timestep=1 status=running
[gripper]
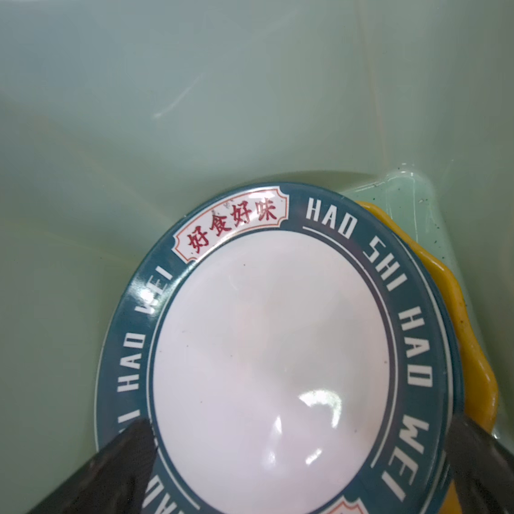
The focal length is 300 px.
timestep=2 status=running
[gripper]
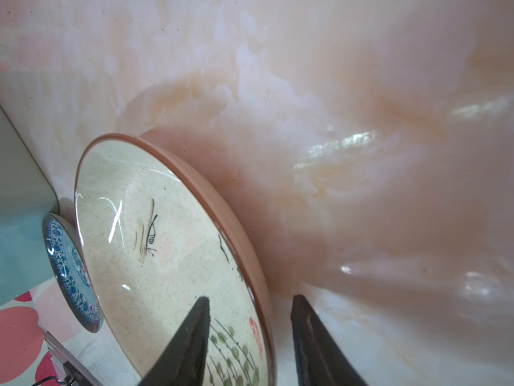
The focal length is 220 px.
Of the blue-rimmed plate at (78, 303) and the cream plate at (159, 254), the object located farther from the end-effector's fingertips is the blue-rimmed plate.
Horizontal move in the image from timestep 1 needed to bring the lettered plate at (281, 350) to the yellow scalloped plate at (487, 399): right.
